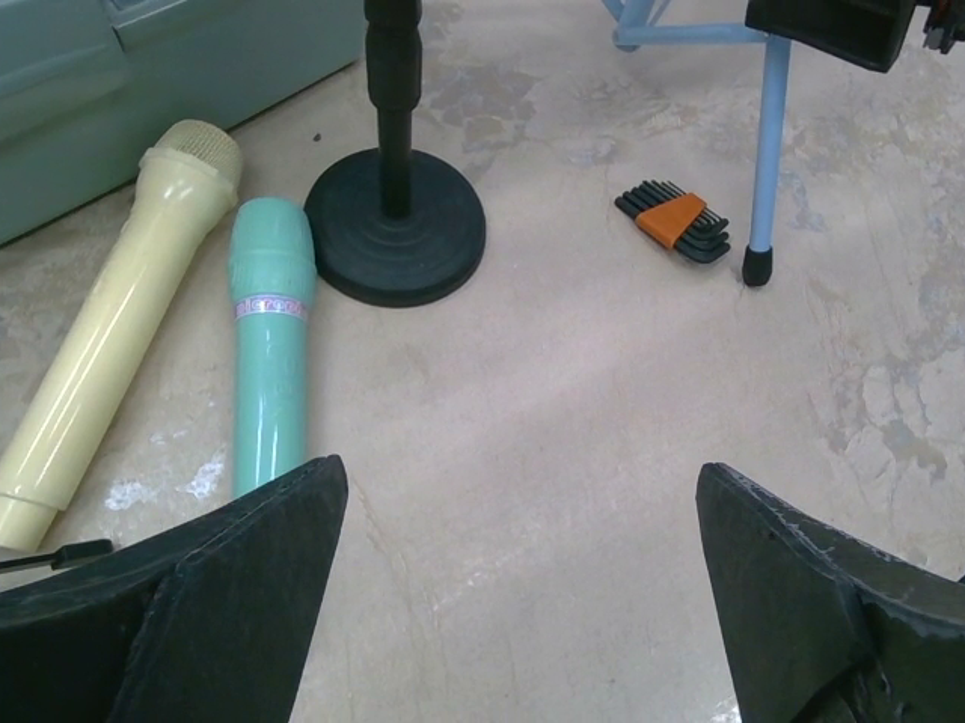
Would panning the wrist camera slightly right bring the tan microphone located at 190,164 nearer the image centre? no
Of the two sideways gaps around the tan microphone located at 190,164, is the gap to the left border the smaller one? yes
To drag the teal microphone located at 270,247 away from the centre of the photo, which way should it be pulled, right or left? left
